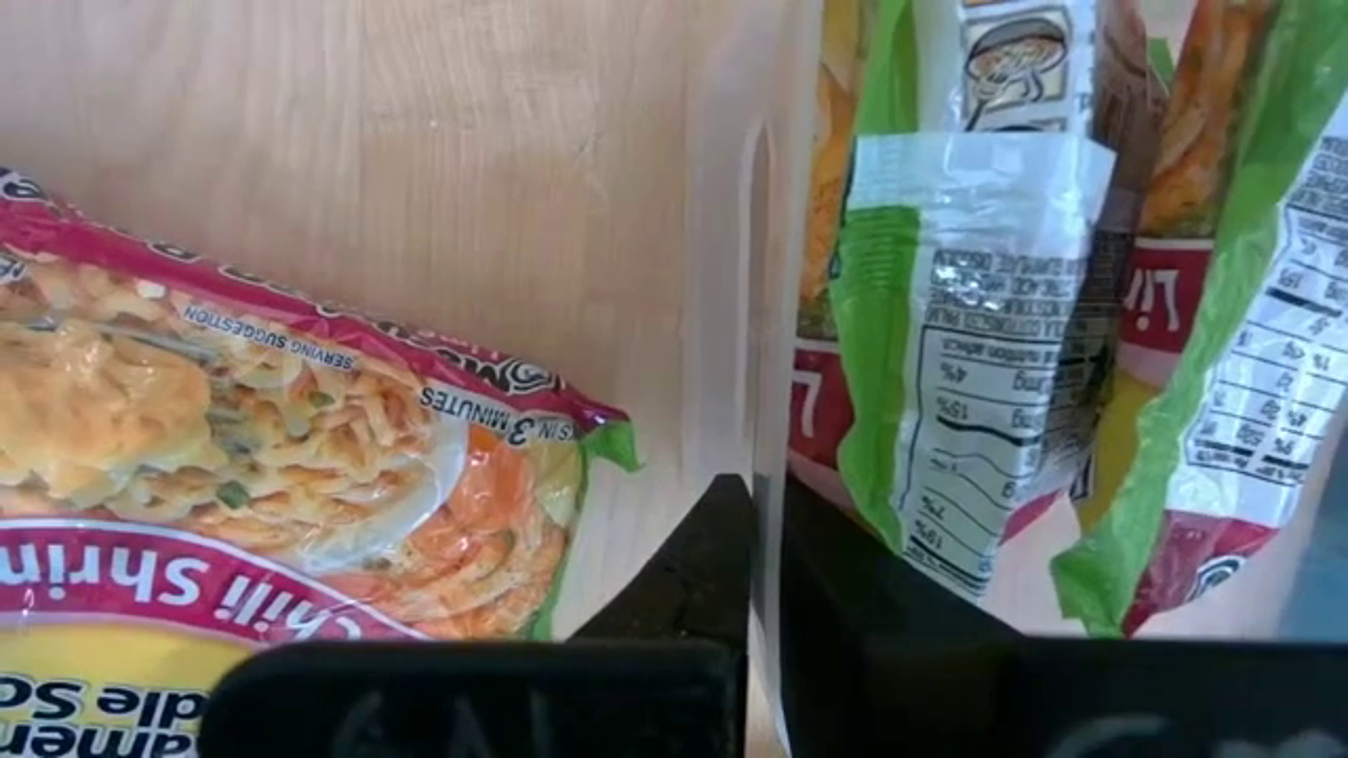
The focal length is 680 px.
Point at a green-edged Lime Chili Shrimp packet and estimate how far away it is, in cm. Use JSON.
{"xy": [976, 365], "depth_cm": 8.1}
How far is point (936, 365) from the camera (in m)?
0.08
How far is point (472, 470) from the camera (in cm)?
12.7
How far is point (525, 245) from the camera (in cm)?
15.0
